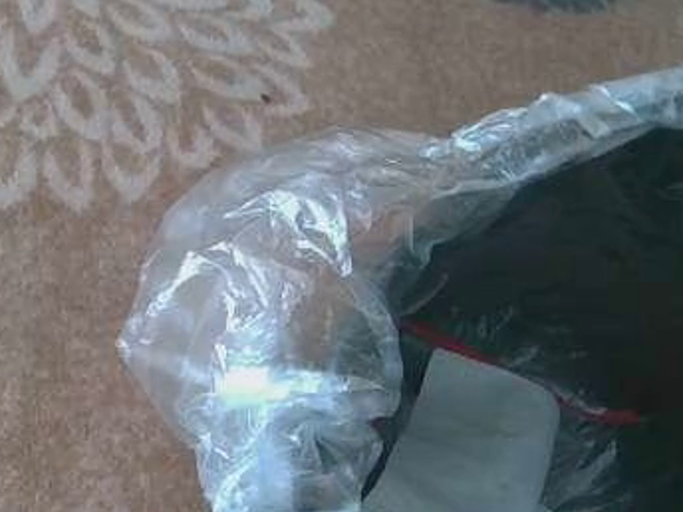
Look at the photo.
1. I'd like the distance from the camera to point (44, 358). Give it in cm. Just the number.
44.0
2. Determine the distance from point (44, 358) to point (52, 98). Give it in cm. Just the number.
19.7
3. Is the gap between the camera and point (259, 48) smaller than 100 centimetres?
Yes.
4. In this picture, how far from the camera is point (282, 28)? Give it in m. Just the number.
0.640
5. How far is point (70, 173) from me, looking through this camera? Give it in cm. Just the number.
50.9
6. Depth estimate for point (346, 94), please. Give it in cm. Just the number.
62.6
